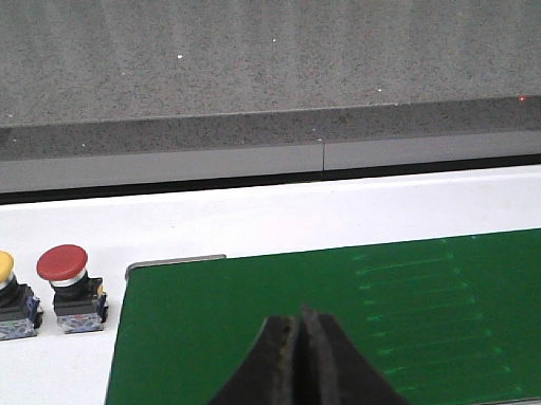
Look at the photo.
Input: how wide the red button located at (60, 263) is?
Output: 1.5 in
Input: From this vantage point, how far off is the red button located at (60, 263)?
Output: 16.3 in
